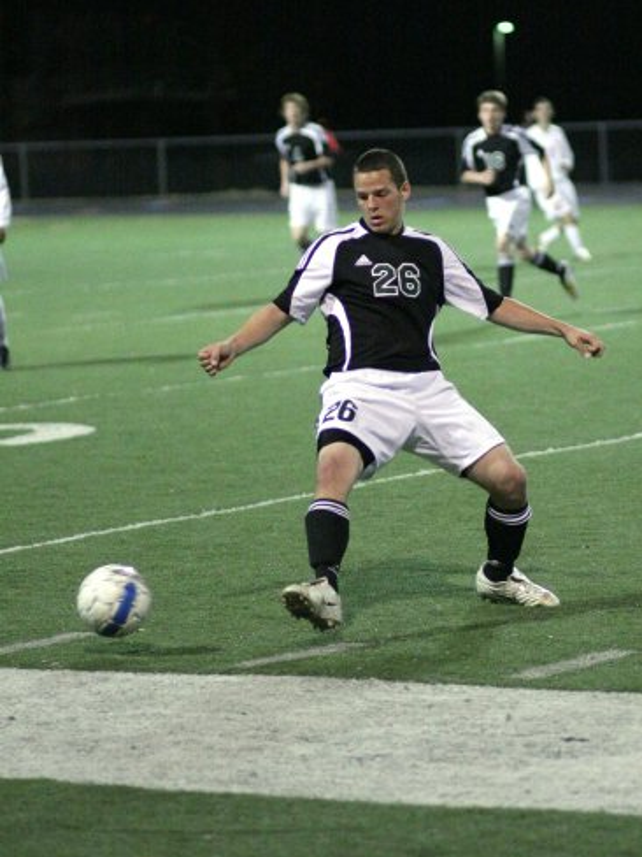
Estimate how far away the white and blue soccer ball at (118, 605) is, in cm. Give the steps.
Edge pixels: (76, 600), (151, 600)
True size ~ 26.8 cm
Size in the image = 151 - 76 = 75 px
Focal length ~ 2160 px
Depth = focal length * true size / size in the image = 2160 * 26.8 / 75 = 771.8 cm
